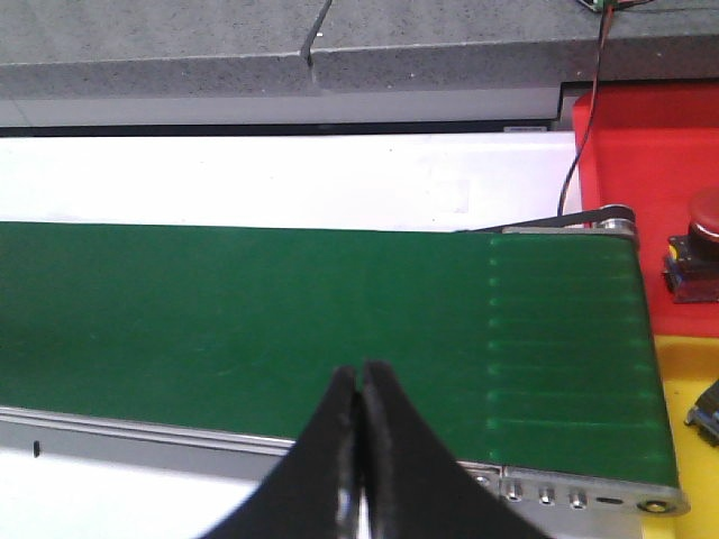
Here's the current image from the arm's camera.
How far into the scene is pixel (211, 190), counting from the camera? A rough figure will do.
The depth is 0.54 m.
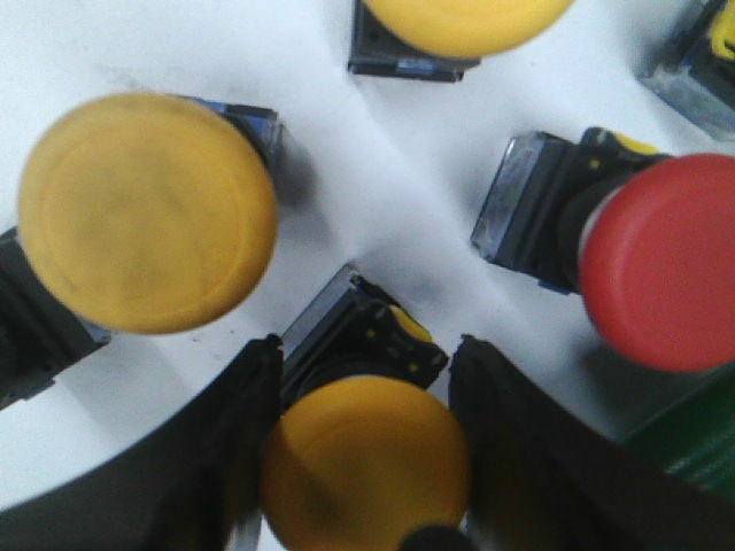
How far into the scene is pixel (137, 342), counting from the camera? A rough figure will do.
The depth is 0.17 m.
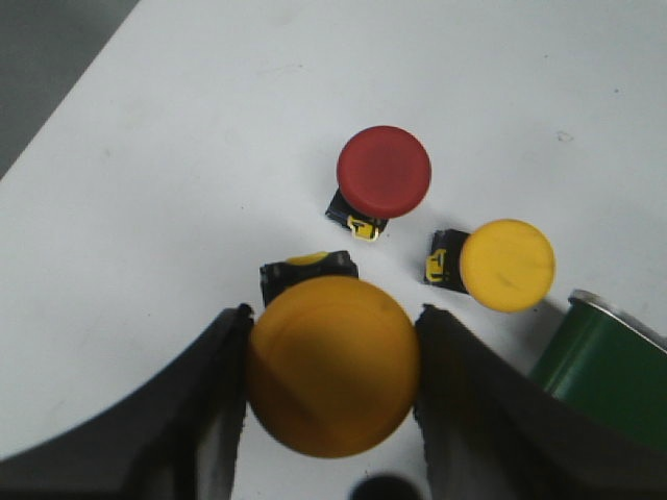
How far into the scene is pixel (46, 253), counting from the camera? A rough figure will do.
The depth is 0.27 m.
